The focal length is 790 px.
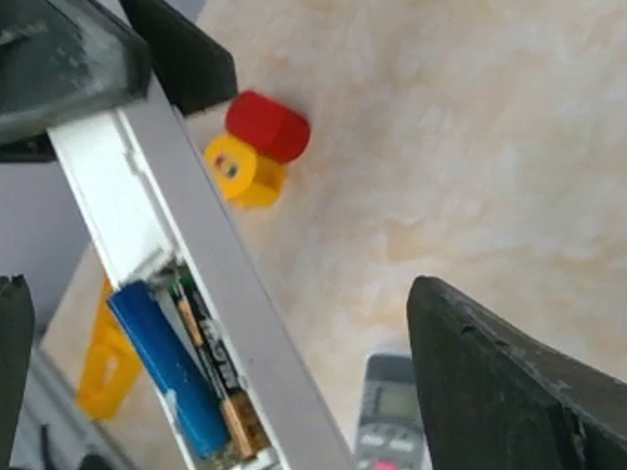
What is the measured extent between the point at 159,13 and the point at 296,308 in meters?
0.344

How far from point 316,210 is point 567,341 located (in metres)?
0.197

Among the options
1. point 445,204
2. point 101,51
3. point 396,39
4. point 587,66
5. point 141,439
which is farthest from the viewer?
point 141,439

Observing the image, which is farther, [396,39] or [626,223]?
[396,39]

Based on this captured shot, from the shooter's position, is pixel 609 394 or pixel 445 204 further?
pixel 445 204

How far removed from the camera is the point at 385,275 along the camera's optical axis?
0.493 metres

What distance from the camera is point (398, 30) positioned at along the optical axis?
0.544 metres

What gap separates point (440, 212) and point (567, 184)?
3.04 inches

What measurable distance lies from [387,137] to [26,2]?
0.354m

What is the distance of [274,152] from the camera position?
56.1 centimetres

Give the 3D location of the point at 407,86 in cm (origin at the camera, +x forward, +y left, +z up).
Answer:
(52.5, -6.1, 9.9)

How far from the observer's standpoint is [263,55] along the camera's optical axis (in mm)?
633

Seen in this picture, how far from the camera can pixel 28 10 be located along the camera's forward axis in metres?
0.188

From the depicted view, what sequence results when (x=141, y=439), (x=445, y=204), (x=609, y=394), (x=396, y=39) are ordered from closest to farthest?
(x=609, y=394)
(x=445, y=204)
(x=396, y=39)
(x=141, y=439)

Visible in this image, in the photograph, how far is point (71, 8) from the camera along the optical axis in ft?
0.584

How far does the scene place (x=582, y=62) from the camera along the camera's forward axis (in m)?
0.448

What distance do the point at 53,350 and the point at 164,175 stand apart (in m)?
0.573

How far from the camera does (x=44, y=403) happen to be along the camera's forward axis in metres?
0.682

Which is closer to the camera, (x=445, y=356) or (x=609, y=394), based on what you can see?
(x=609, y=394)

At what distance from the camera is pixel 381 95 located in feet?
1.759

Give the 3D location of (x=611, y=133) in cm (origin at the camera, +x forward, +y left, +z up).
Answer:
(42.6, -15.5, 5.4)

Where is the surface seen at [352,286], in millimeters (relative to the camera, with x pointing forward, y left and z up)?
(507, -23, -32)

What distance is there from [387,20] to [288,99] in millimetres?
96
